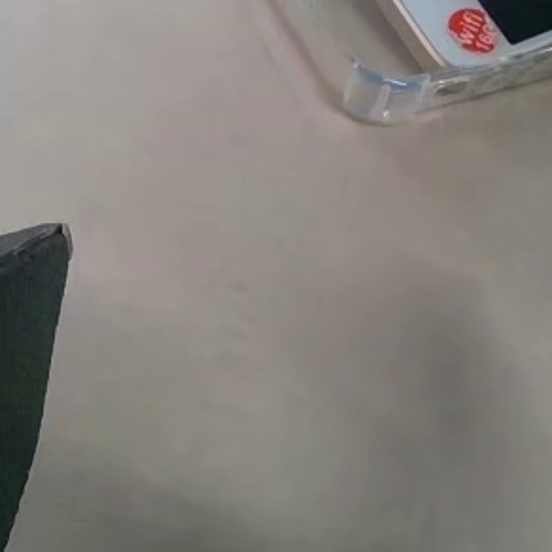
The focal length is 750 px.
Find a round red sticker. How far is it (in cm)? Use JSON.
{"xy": [473, 31], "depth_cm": 14.8}
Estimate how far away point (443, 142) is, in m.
0.146
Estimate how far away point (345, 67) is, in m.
0.153
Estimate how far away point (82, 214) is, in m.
0.125
